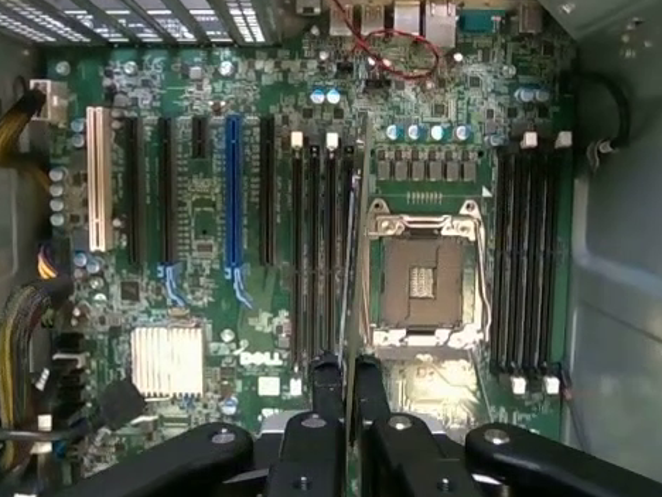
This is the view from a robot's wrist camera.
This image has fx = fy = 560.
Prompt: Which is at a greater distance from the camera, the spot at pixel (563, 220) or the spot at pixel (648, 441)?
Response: Looks like the spot at pixel (563, 220).

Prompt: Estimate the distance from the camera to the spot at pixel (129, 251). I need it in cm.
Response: Somewhere near 33.3 cm.

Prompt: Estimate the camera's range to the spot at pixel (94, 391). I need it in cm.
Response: The camera is 35.3 cm from the spot at pixel (94, 391).

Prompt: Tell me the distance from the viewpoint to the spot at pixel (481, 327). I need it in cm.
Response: I'd estimate 35.4 cm.

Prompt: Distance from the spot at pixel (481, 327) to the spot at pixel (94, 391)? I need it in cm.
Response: My estimate is 24.9 cm.

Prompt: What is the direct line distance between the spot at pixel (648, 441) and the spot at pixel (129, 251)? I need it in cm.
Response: I get 29.2 cm.

